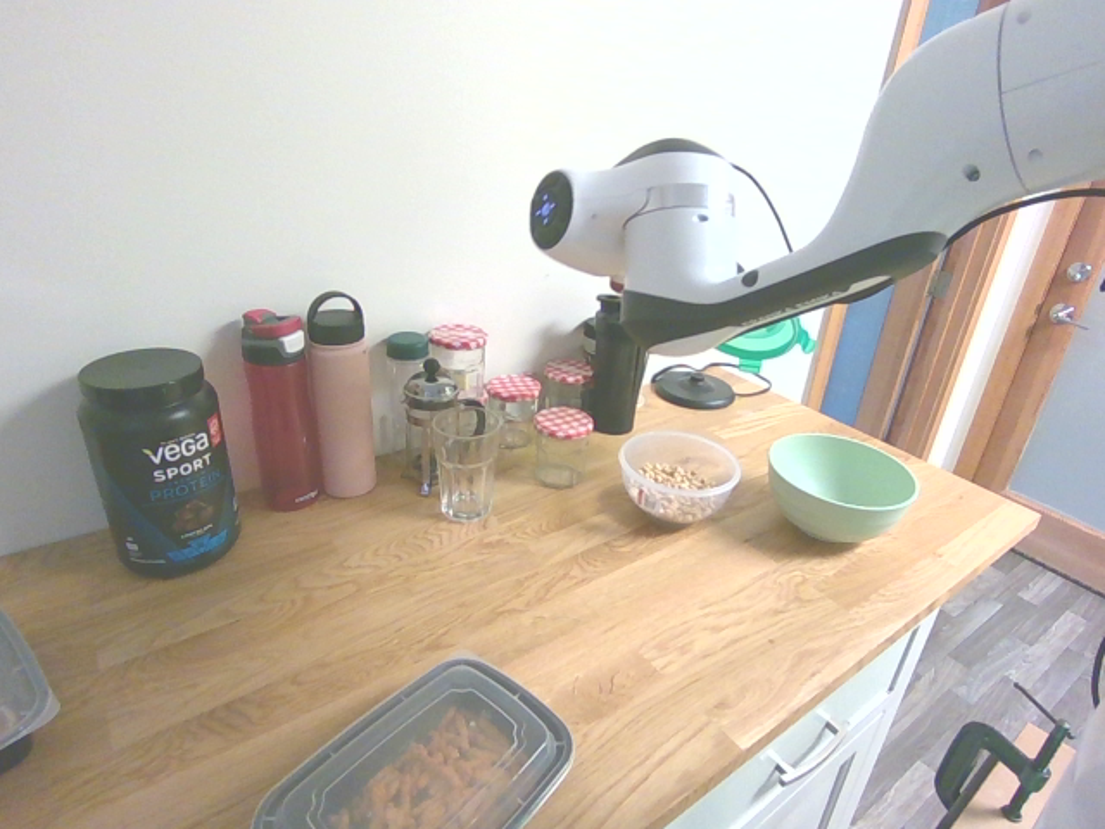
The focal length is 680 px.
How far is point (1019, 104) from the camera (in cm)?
36.6
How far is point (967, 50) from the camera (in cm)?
38.5
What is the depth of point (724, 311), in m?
0.531
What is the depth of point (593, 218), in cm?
58.4
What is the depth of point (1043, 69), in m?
0.354
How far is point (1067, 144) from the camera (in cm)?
36.4
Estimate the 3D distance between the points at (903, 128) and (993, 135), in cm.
4.9
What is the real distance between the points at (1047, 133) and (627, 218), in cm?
30.0
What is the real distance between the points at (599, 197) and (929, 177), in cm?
25.6
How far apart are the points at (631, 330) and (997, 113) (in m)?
0.296
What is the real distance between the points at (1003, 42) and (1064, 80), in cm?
5.7
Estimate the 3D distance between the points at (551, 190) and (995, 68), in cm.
33.5
